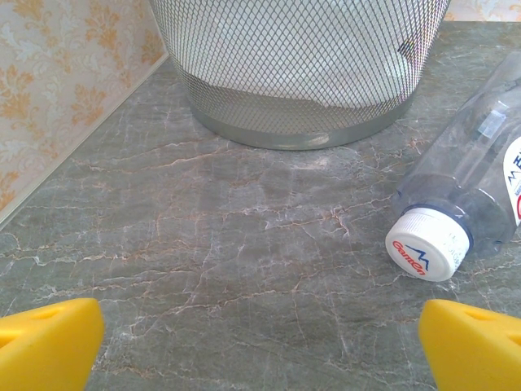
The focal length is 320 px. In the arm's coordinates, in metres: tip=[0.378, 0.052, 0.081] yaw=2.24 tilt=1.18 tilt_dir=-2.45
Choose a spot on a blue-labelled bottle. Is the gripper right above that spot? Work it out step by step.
Blue-labelled bottle: pixel (457, 203)
Spot straight below the gripper: (272, 374)
Error right in the image ≈ 0.087 m
Error up in the image ≈ 0.056 m
Image right, in the arm's axes = (cos(yaw), sin(yaw)) = (cos(2.24), sin(2.24)) = (-0.620, 0.784)
Image up, in the arm's axes = (-sin(yaw), cos(yaw)) = (-0.784, -0.620)
Move = error right · image right + error up · image up = 0.087 · (-0.620, 0.784) + 0.056 · (-0.784, -0.620) = (-0.098, 0.033) m
New position = tip + move = (0.378, 0.052) + (-0.098, 0.033) = (0.280, 0.085) m
Length of the move = √((-0.098)² + 0.033²) = 0.103 m
Lined up (within 0.02 m)? 0.103 ≥ 0.02, so no
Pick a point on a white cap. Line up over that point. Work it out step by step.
White cap: pixel (426, 242)
Spot straight below the gripper: (272, 374)
Error right in the image ≈ 0.069 m
Error up in the image ≈ 0.041 m
Image right, in the arm's axes = (cos(yaw), sin(yaw)) = (cos(2.24), sin(2.24)) = (-0.620, 0.784)
Image up, in the arm's axes = (-sin(yaw), cos(yaw)) = (-0.784, -0.620)
Move = error right · image right + error up · image up = 0.069 · (-0.620, 0.784) + 0.041 · (-0.784, -0.620) = (-0.075, 0.029) m
New position = tip + move = (0.378, 0.052) + (-0.075, 0.029) = (0.303, 0.081) m
Length of the move = √((-0.075)² + 0.029²) = 0.080 m
Lined up before moving (within 0.02 m)? 0.080 ≥ 0.02, so no
